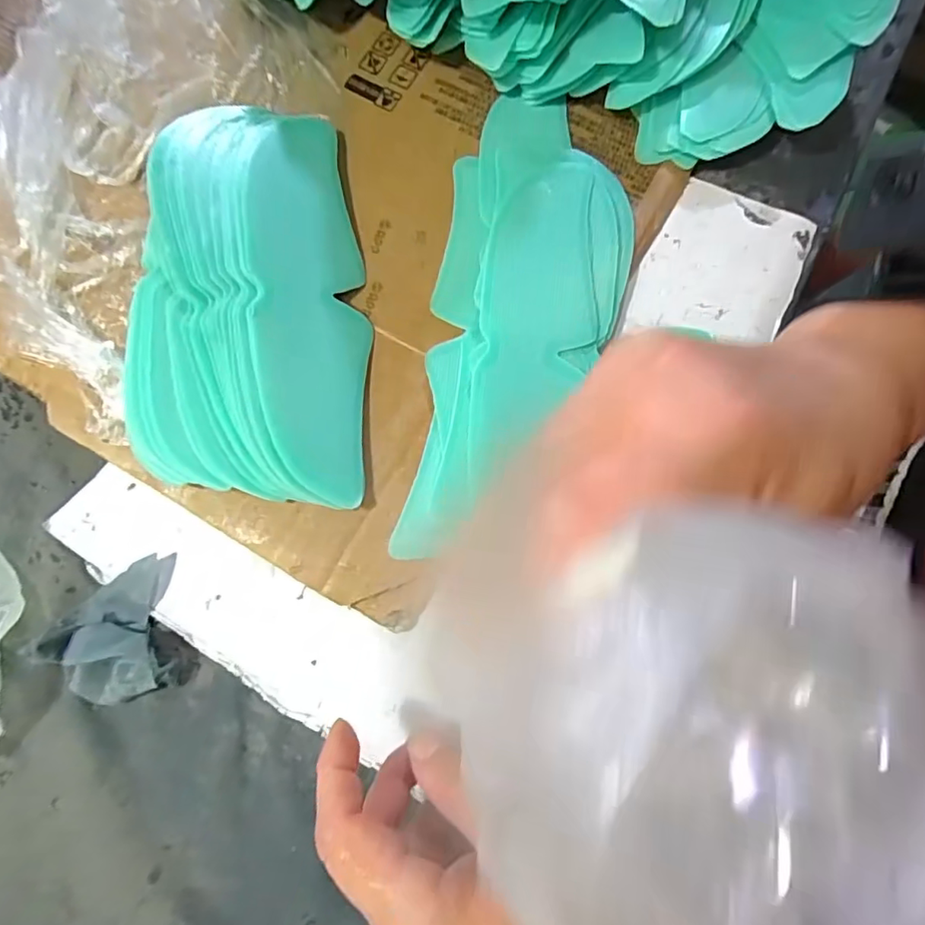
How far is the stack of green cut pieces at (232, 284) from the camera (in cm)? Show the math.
Endpoints: (260, 109), (240, 492)
True size: about 21.2 cm
Apparent size = sqrt((260 - 240)^2 + (492 - 109)^2) = 384 px
Focal length: about 520 px
Depth = focal length * true size / apparent size = 520 * 21.2 / 384 = 28.7 cm
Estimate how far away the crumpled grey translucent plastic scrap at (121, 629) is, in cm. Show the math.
Endpoints: (29, 655), (175, 554)
True size: about 9.1 cm
Apparent size = sqrt((175 - 29)^2 + (655 - 554)^2) = 178 px
Depth = focal length * true size / apparent size = 520 * 9.1 / 178 = 26.6 cm
